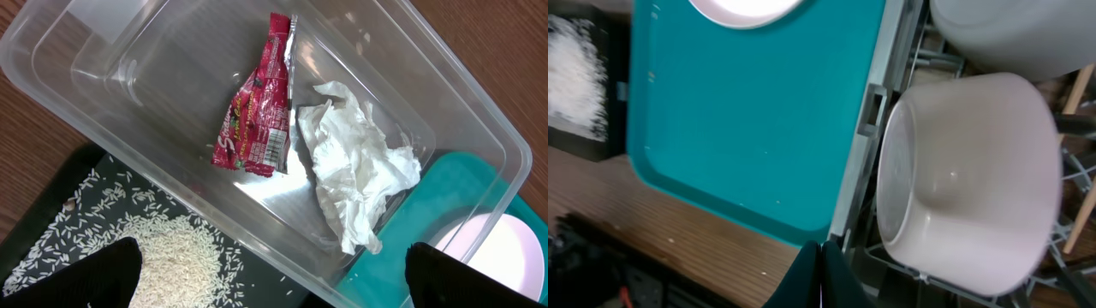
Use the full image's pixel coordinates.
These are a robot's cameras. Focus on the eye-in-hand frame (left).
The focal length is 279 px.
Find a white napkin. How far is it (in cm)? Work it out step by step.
Position in the image: (355, 174)
Opposite edges: (316, 176), (411, 152)
Size in the image = √((411 − 316)² + (176 − 152)²) = 98 px
Real size ≈ 9.2 cm
Distance = focal length × real size / size in the image = 279 × 9.2 / 98 = 26.2 cm
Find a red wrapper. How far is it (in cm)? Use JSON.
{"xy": [255, 119], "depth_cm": 24.9}
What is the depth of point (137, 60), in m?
0.240
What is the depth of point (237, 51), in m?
0.257
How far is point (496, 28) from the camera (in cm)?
31.9
